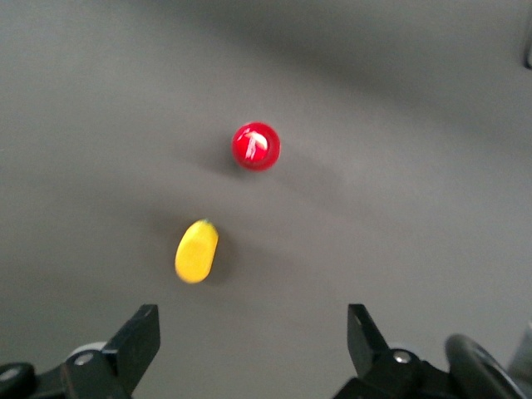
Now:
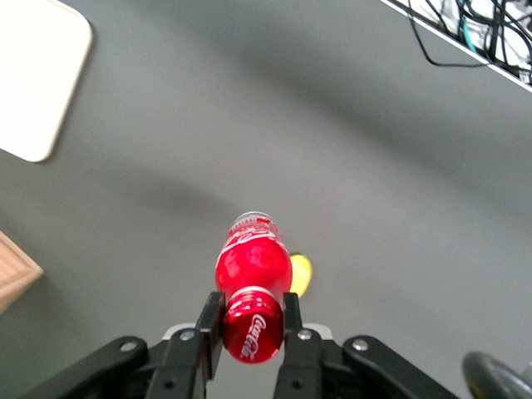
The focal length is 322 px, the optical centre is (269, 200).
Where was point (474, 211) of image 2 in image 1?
[415, 128]
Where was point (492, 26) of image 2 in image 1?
out of view
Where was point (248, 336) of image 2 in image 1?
moved
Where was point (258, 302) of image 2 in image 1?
moved
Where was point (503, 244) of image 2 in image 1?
[460, 168]
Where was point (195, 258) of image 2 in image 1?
[56, 238]
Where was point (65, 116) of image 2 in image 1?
out of view
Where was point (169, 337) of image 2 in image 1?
on the gripper
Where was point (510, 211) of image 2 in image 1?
[463, 123]
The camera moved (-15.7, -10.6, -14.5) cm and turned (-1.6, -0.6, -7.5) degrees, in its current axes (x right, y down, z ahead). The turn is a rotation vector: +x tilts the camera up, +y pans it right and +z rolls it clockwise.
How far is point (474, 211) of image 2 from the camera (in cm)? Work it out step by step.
Match in image 1: (415, 128)
Lens distortion: small
Without the rotation = (415, 128) rotated by (1.6, 0.6, 7.5) degrees = (429, 138)
Disparity in y = 138 - 211 = -73 px
Pixels from centre = 138 - 200 = -62 px
Depth = (focal length * move down - pixels from centre * move ahead) / disparity = (322 * (-10.6) - (-62) * (-14.5)) / (-73) = (-3413.2 - 899) / (-73) = -4312.2 / (-73) = 59.1 cm
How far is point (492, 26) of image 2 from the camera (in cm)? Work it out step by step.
Match in image 1: out of view, so can't triangulate
Depth: about 54.7 cm
